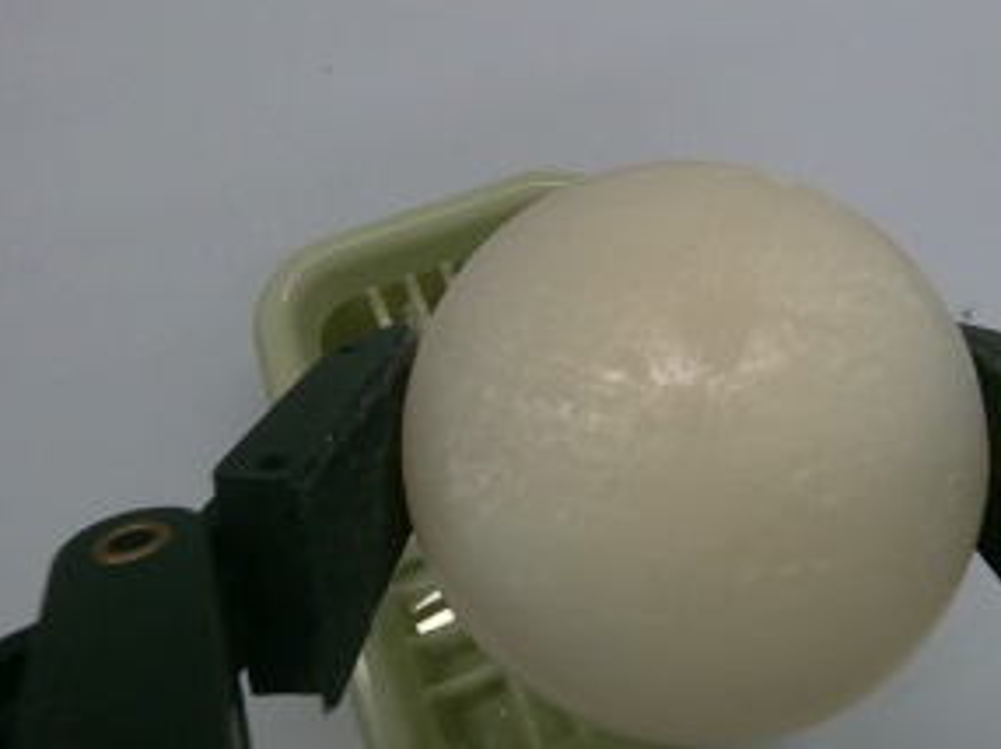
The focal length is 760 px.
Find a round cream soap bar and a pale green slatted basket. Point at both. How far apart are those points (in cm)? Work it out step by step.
Round cream soap bar: at (694, 425), depth ≈ 7.2 cm
Pale green slatted basket: at (435, 701), depth ≈ 13.5 cm
Gap across the image ≈ 6.9 cm
Depth gap = 13.5 - 7.2 = 6.3 cm
Straight-line distance = √(gap across the image² + depth gap²) = √(6.9² + 6.3²) = 9.3 cm
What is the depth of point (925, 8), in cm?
25.2
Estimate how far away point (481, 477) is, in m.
0.07
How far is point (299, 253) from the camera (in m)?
0.16
